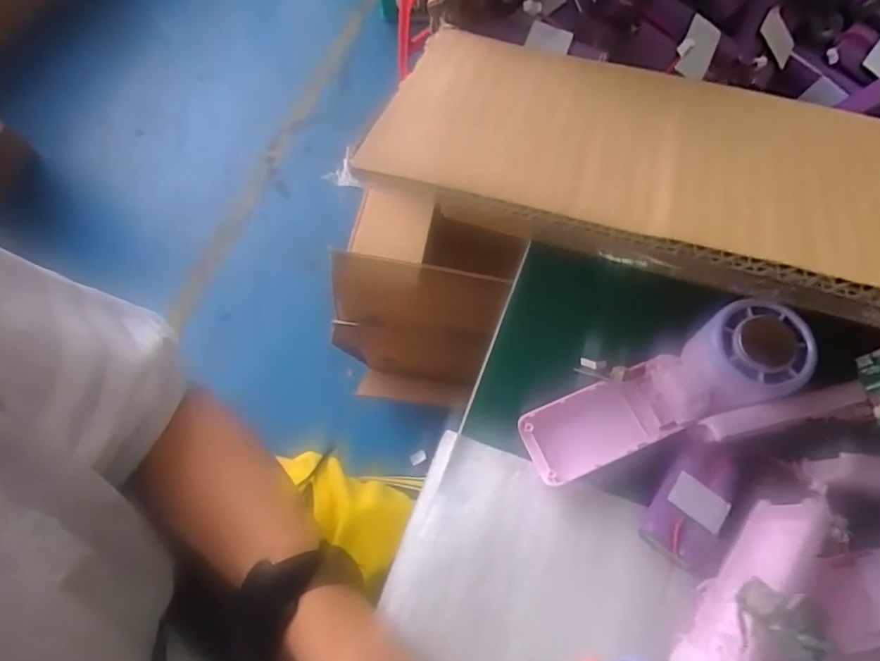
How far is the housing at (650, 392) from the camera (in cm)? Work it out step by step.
Edge pixels: (533, 464), (808, 326)
Physical size ≈ 17.6 cm
Size in pixels = √((808 - 533)² + (464 - 326)²) = 308 px
Focal length ≈ 540 px
Depth = focal length · physical size / size in pixels = 540 · 17.6 / 308 = 30.9 cm
